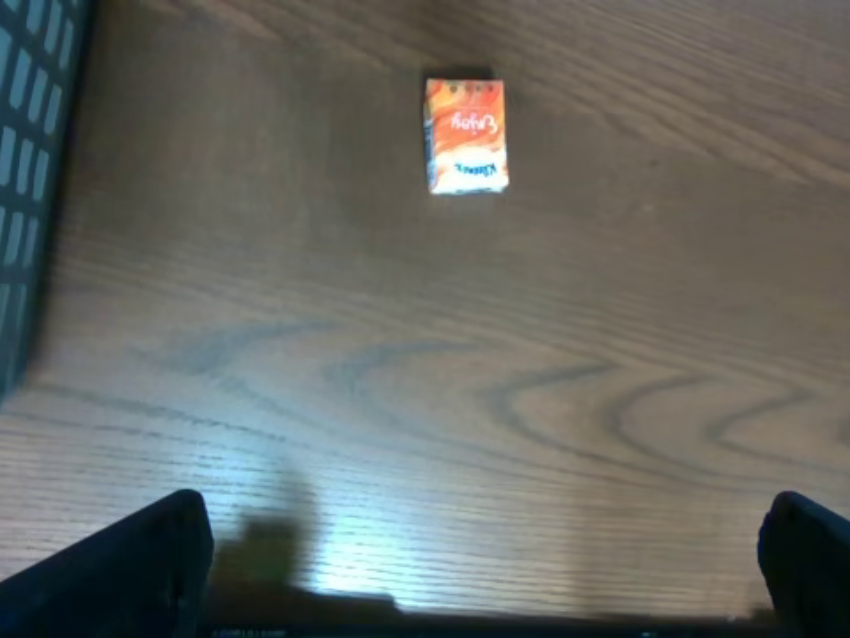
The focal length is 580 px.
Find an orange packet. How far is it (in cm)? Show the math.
Location: (466, 142)
Opposite edges: (463, 80), (468, 192)
Apparent span = √((468 − 463)² + (192 − 80)²) = 112 px
Actual span ≈ 7.6 cm
Distance from the camera = focal length × actual span ÷ apparent span = 580 × 7.6 ÷ 112 = 39.4 cm
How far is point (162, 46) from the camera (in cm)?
37.1
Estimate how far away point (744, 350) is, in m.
0.487
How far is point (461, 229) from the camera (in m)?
0.424
